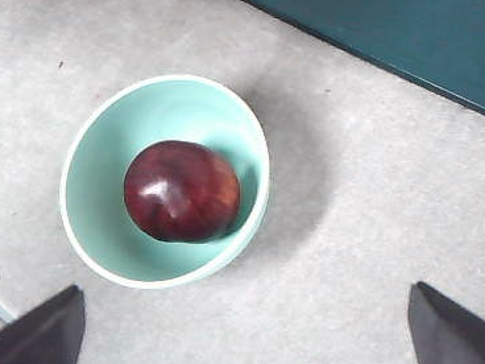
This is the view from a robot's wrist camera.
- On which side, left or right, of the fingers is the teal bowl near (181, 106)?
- Left
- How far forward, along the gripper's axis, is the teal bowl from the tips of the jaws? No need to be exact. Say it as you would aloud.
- Two hundred forty-one millimetres
